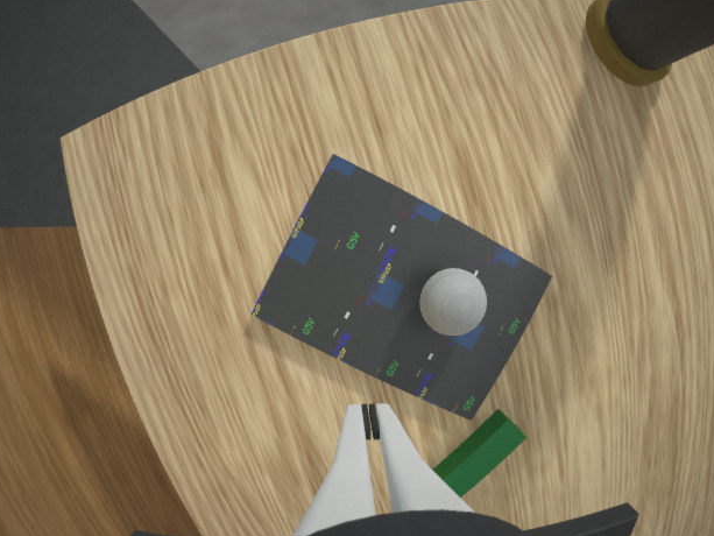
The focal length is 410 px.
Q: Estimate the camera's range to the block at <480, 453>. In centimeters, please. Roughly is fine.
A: 28 cm
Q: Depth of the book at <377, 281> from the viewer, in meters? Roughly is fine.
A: 0.27 m
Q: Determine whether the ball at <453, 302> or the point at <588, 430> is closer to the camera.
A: The ball at <453, 302>
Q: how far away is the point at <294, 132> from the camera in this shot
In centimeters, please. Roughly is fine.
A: 27 cm
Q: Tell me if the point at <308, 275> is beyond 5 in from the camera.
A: Yes
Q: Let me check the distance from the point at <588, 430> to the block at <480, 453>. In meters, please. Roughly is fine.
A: 0.11 m
